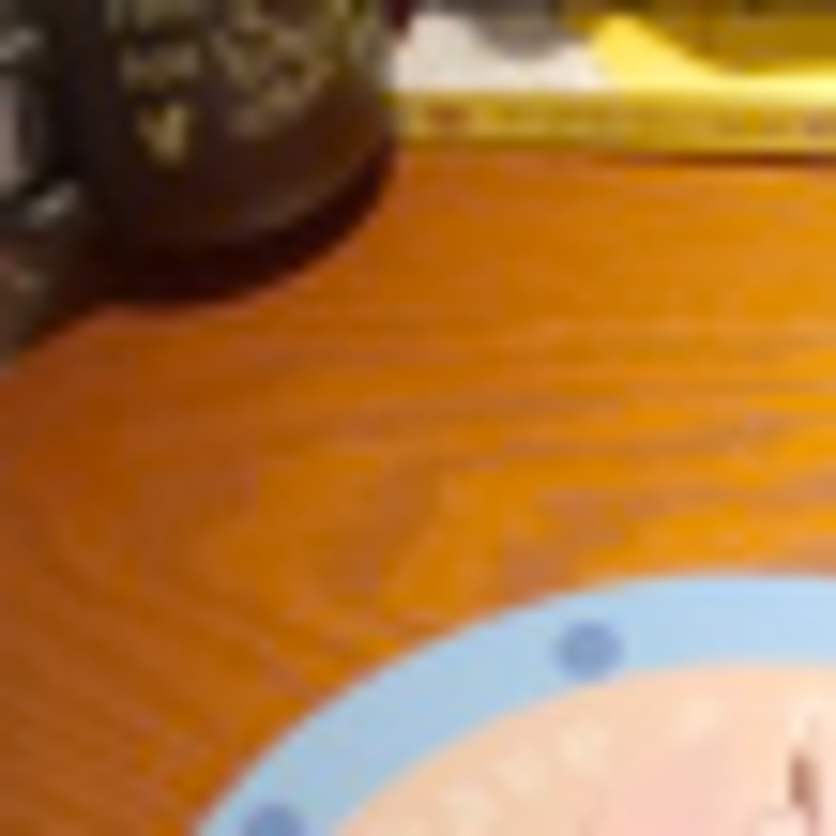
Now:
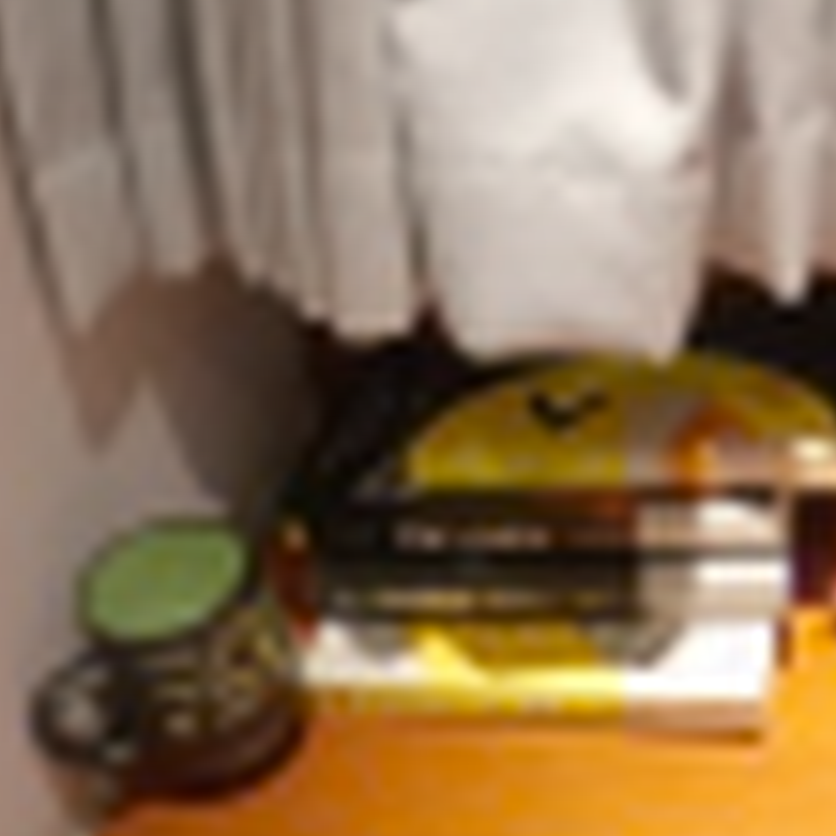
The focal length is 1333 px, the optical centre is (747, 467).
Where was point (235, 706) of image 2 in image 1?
[268, 101]
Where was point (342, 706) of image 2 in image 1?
[452, 130]
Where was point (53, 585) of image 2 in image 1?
out of view
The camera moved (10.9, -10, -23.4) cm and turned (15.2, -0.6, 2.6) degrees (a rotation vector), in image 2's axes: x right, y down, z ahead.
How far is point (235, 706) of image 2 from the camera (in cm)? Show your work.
Same point in image 1: (268, 101)
Lens distortion: too large to triangulate
Depth by eye ≈ 51.9 cm
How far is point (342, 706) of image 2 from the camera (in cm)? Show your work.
Same point in image 1: (452, 130)
Lens distortion: too large to triangulate
Depth by eye ≈ 58.8 cm
